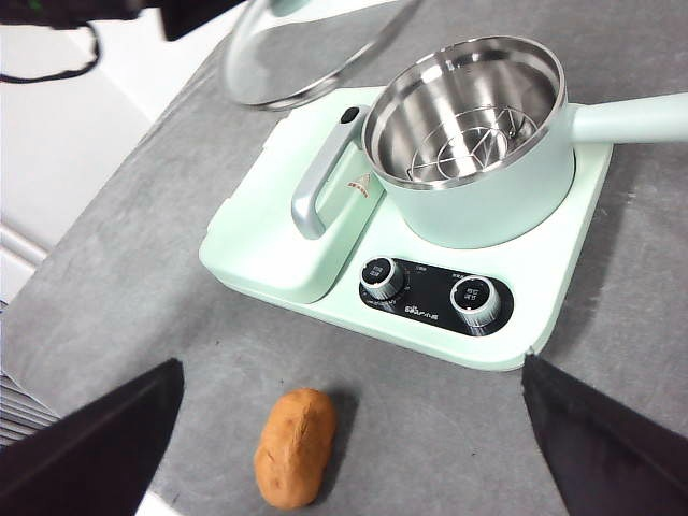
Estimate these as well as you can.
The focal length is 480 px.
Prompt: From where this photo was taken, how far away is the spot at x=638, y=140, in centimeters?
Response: Seen from the camera, the spot at x=638, y=140 lies at a depth of 33.0 centimeters.

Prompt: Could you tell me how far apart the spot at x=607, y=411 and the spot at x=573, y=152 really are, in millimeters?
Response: The estimated distance from the spot at x=573, y=152 to the spot at x=607, y=411 is 359 millimeters.

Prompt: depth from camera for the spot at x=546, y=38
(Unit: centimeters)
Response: Along the camera's viewing axis, the spot at x=546, y=38 is 58.6 centimeters out.

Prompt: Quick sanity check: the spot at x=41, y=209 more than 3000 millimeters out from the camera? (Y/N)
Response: N

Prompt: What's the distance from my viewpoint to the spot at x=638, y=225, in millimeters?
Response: The spot at x=638, y=225 appears at a camera distance of 407 millimeters.

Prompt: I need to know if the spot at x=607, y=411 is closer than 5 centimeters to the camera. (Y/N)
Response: N

